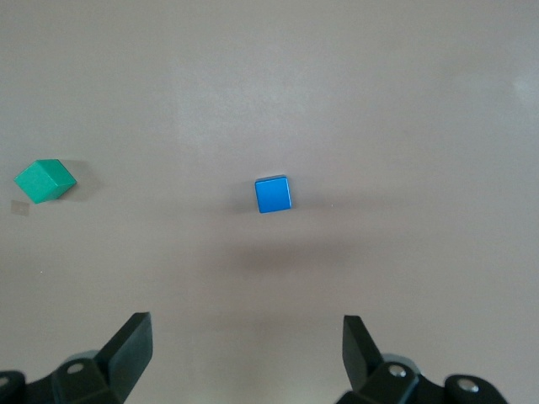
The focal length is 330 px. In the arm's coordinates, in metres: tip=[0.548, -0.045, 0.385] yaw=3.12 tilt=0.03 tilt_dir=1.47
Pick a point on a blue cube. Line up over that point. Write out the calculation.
Blue cube: pixel (272, 189)
Going straight down, the gripper lands at: (262, 210)
Offset right in the picture ≈ 0.015 m
Offset up in the picture ≈ 0.032 m
Picture right, in the arm's axes = (cos(yaw), sin(yaw)) = (cos(3.12), sin(3.12)) = (-1.000, 0.022)
Picture up, in the arm's axes = (-sin(yaw), cos(yaw)) = (-0.022, -1.000)
Move = offset right * picture right + offset up * picture up = 0.015 * (-1.000, 0.022) + 0.032 * (-0.022, -1.000) = (-0.016, -0.032) m
New position = tip + move = (0.548, -0.045) + (-0.016, -0.032) = (0.532, -0.077) m
Length of the move = sqrt((-0.016)^2 + (-0.032)^2) = 0.036 m
Lined up before moving (within 0.02 m)? 0.036 >= 0.02, so no
